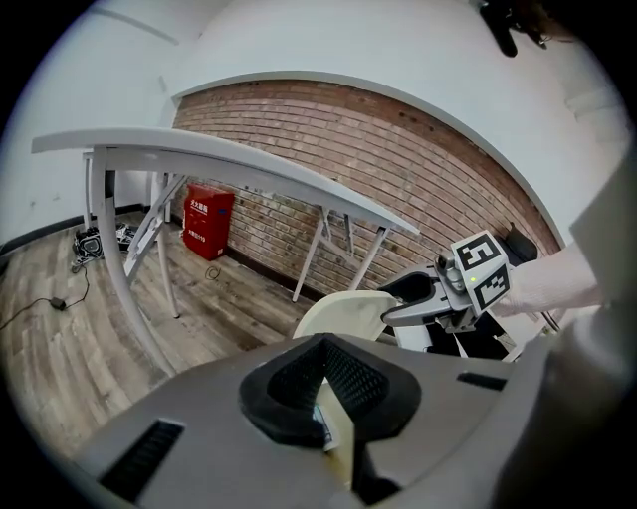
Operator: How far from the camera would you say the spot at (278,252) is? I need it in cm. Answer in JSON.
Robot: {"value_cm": 107.2}
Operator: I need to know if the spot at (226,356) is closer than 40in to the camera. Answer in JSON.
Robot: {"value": true}
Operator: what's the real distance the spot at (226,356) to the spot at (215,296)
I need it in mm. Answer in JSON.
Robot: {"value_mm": 397}
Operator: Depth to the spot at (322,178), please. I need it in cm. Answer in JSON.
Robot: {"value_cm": 17.1}
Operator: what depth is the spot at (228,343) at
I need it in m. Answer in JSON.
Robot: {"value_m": 0.593}
